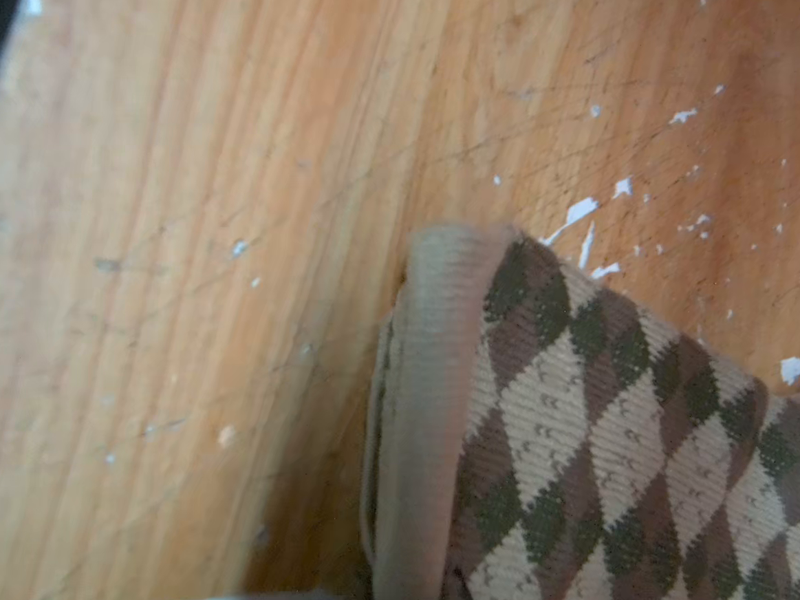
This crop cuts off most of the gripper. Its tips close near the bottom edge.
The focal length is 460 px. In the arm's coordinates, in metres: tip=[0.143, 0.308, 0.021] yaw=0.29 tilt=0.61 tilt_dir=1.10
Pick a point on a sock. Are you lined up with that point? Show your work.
Sock: pixel (681, 519)
Where the gripper would land, going straight down: (401, 589)
Gap right in the image ≈ 0.081 m
Gap up in the image ≈ -0.001 m
Image right, in the arm's axes = (cos(yaw), sin(yaw)) = (cos(0.29), sin(0.29)) = (0.958, 0.286)
Image up, in the arm's axes = (-sin(yaw), cos(yaw)) = (-0.286, 0.958)
Move = gap right · image right + gap up · image up = 0.081 · (0.958, 0.286) + (-0.001) · (-0.286, 0.958) = (0.078, 0.022) m
Goal = tip + move = (0.143, 0.308) + (0.078, 0.022) = (0.221, 0.330) m
Distance to move = √(0.078² + 0.022²) = 0.081 m
Lined up (within 0.02 m)? 0.081 ≥ 0.02, so no
